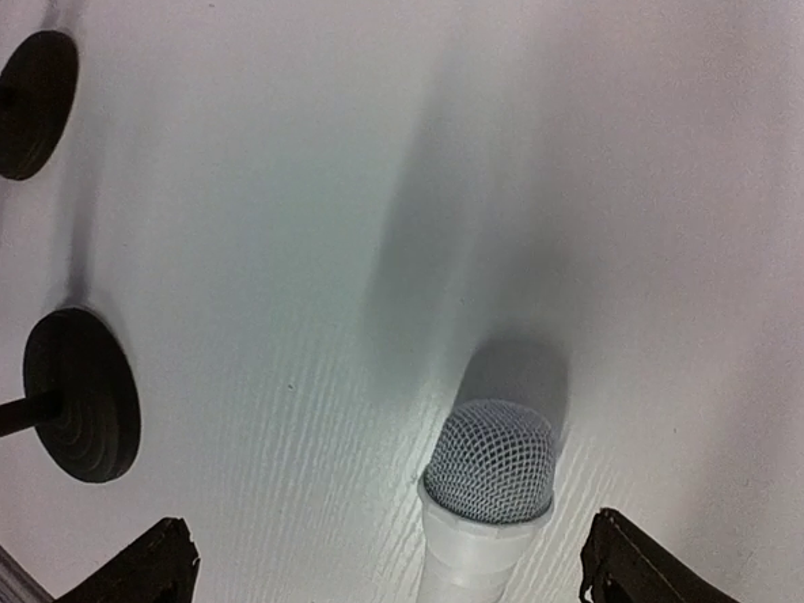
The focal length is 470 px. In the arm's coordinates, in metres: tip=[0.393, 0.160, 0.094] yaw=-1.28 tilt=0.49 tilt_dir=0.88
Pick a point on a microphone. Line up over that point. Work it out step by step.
Microphone: pixel (485, 486)
Spot straight below the gripper: (453, 424)
Gap right in the image: about 0.018 m
Gap up in the image: about -0.004 m
Image right, in the arm's axes = (cos(yaw), sin(yaw)) = (cos(-1.28), sin(-1.28)) = (0.287, -0.958)
Image up, in the arm's axes = (-sin(yaw), cos(yaw)) = (0.958, 0.287)
Move = gap right * image right + gap up * image up = 0.018 * (0.287, -0.958) + (-0.004) * (0.958, 0.287) = (0.001, -0.018) m
Target = tip + move = (0.393, 0.160) + (0.001, -0.018) = (0.394, 0.142) m
Length of the move = sqrt(0.001^2 + (-0.018)^2) = 0.018 m
Lined up before moving (within 0.02 m)? 0.018 < 0.02, so yes
